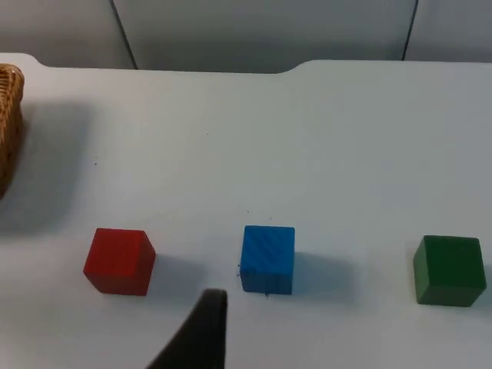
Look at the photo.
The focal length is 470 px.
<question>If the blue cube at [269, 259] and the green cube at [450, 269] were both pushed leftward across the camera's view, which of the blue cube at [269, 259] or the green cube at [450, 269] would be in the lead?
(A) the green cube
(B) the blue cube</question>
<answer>(B)</answer>
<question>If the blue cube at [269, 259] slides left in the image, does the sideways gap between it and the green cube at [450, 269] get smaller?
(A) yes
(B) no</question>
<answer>(B)</answer>
